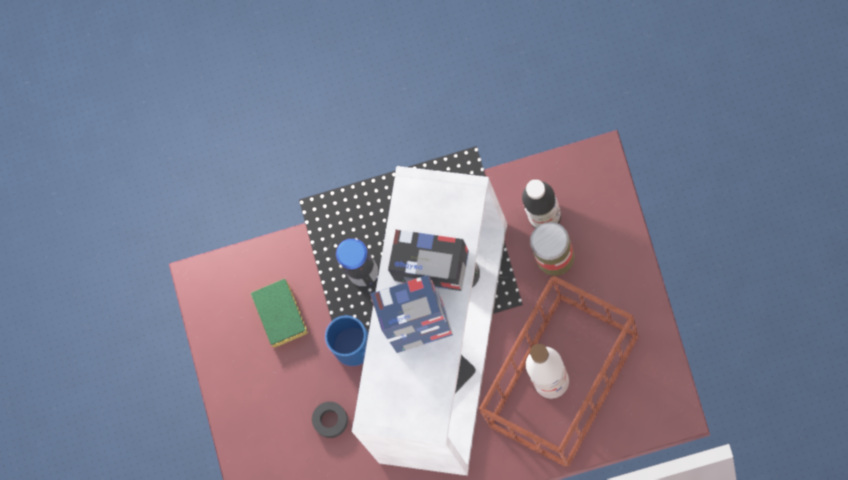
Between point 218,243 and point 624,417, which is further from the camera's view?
point 218,243

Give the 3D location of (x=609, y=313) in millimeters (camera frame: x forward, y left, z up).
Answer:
(4668, -314, -125)

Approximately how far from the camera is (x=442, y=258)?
442.2 centimetres

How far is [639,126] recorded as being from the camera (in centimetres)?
558.4

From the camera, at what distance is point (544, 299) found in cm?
462.7

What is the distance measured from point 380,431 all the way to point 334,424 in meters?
0.330

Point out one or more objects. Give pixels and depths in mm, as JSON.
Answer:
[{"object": "can", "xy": [357, 262], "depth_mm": 4690}, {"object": "mug", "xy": [347, 340], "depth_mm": 4793}]

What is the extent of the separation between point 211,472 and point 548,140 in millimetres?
956

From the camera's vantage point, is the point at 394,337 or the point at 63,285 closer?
the point at 394,337

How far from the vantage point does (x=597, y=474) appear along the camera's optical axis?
5.416 meters

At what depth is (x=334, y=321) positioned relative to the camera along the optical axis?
472.3cm

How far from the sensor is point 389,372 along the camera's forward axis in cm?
446.8

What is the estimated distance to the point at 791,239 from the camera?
215.87 inches

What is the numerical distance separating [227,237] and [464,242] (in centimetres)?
128.9

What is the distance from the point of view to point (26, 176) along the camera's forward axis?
18.817 ft

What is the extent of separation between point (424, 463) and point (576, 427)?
27.1 centimetres

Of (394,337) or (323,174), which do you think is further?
(323,174)

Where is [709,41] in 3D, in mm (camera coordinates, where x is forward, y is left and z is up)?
(5610, -581, 404)
